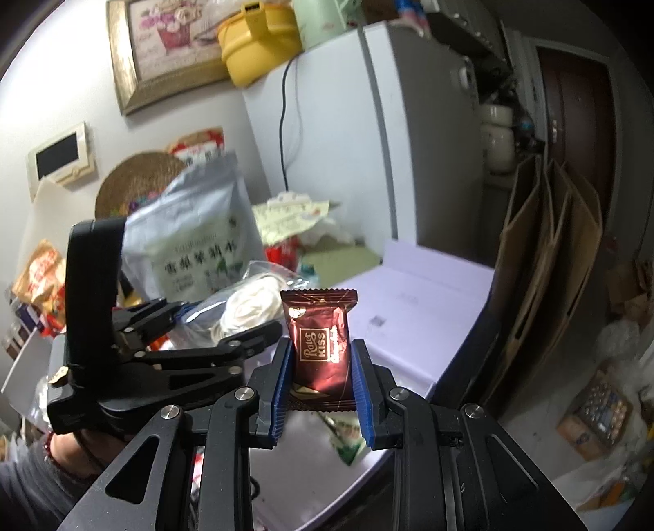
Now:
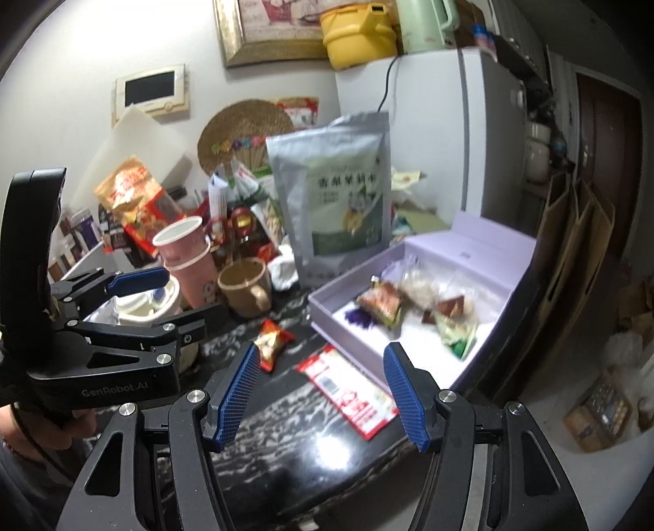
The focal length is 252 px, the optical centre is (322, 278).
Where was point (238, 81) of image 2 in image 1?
[140, 126]
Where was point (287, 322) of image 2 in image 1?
hidden
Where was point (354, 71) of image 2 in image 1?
[257, 86]
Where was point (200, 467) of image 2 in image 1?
on the gripper
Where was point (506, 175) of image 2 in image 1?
[454, 178]
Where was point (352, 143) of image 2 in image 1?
[193, 208]
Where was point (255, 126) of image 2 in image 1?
[148, 182]
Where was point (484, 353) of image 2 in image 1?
[392, 461]
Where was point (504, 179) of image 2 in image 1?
[451, 184]
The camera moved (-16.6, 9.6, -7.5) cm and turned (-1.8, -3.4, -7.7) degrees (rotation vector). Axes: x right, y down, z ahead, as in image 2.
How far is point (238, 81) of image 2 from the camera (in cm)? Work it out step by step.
Same point in image 1: (140, 126)
Lens distortion: too large to triangulate
Depth ~ 55.8 cm
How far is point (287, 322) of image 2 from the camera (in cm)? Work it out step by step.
Same point in image 1: hidden, so can't triangulate
Depth ~ 40.2 cm
